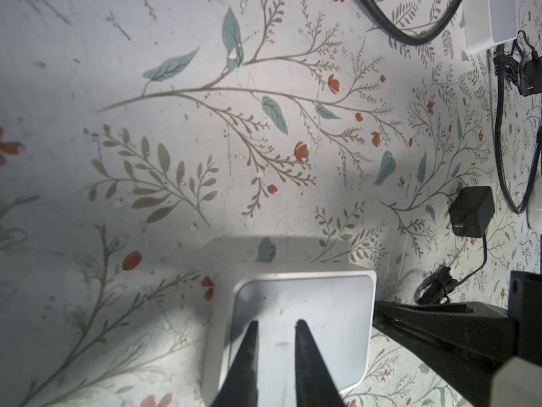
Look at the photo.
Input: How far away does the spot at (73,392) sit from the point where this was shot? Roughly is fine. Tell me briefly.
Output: Roughly 0.09 metres from the viewpoint.
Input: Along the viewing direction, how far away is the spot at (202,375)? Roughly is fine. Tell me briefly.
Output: I'd estimate 0.12 metres.
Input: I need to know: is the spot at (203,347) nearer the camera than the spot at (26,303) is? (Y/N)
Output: N.
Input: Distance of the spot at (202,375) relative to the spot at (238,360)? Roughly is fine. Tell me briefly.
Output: Around 0.06 metres.
